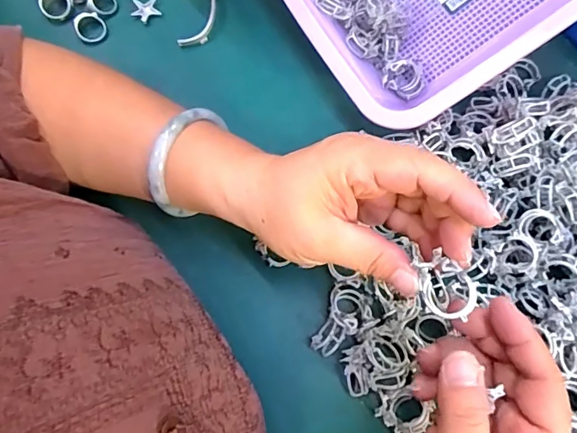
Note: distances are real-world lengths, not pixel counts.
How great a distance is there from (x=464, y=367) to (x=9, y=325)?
0.617ft

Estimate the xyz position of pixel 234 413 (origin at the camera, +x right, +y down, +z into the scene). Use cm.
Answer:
(-2.7, 10.3, 26.2)

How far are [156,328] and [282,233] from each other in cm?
7.8

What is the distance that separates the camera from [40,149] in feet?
0.873

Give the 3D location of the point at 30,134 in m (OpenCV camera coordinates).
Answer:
(-0.141, -0.047, 0.259)

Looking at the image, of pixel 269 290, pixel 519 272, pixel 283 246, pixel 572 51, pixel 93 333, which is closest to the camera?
pixel 93 333

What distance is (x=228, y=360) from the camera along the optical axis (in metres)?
0.270

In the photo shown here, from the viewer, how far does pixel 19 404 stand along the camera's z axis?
0.600 feet

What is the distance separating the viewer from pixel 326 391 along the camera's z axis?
32.1 cm

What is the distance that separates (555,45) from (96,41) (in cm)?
39.2

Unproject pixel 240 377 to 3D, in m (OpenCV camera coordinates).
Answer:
(-0.025, 0.088, 0.271)

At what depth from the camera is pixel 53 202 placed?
250 mm

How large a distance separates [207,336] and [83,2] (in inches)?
11.70

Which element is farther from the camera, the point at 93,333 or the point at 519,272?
the point at 519,272

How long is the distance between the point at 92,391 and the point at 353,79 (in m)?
0.249

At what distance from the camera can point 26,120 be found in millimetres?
256

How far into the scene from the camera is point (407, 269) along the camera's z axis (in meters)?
0.223

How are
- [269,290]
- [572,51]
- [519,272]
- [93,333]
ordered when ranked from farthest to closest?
1. [572,51]
2. [269,290]
3. [519,272]
4. [93,333]

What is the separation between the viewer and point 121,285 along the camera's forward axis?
238 mm

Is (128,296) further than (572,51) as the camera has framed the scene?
No

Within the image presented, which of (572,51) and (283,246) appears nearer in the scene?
(283,246)

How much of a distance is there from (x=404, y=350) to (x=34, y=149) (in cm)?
25.2

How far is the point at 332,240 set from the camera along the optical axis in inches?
8.86
